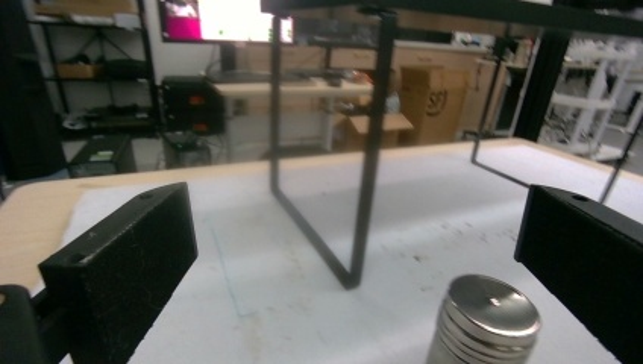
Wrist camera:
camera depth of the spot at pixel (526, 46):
250 cm
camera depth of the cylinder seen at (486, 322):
14 cm
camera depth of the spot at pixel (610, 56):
217 cm
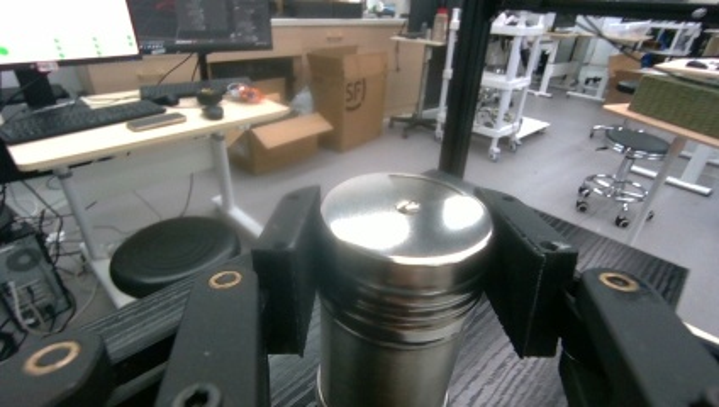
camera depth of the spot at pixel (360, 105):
256 cm
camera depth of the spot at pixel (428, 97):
333 cm
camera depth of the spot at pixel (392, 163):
249 cm
